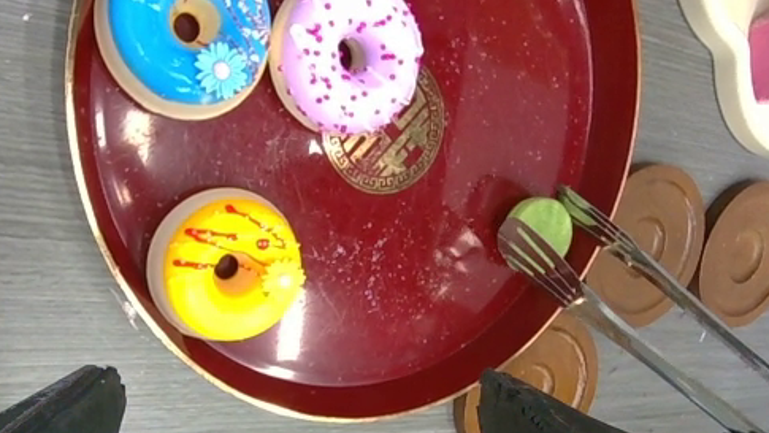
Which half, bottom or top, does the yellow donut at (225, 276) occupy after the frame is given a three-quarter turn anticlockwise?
top
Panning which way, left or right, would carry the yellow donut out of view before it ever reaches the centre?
right
